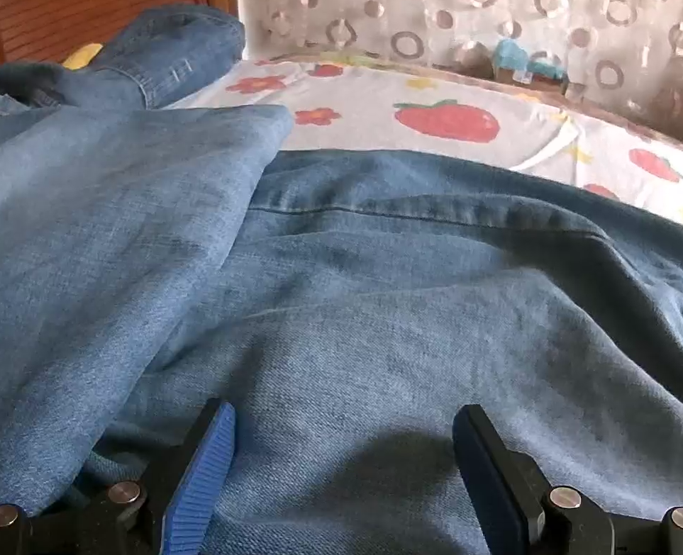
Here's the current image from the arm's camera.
Prompt: depth from camera for pixel (x=225, y=456)
Reply in plain English.
Response: Pixel (x=225, y=456) has a depth from the camera of 10.0 cm.

Prompt: Tell me the distance from the viewpoint to the bed at (x=604, y=146). Reply in plain English.
Response: The bed at (x=604, y=146) lies at roughly 27.6 cm from the camera.

Prompt: i need the depth for pixel (x=159, y=368)
Reply in plain English.
Response: The image puts pixel (x=159, y=368) at a depth of 12.6 cm.

Prompt: hey which is further back, pixel (x=681, y=115) or pixel (x=186, y=489)
Reply in plain English.
Response: Of the two, pixel (x=681, y=115) and pixel (x=186, y=489), the farther is pixel (x=681, y=115).

Prompt: which of pixel (x=313, y=7) and pixel (x=82, y=311) does the camera see from farther away
Reply in plain English.
Response: Of pixel (x=313, y=7) and pixel (x=82, y=311), the more remote from the camera is pixel (x=313, y=7).

Prompt: Estimate how far the bed at (x=604, y=146) lies from pixel (x=681, y=115) in the physical scene. Reply in plain English.
Response: From pixel (x=681, y=115) to the bed at (x=604, y=146) it is 181.5 cm.

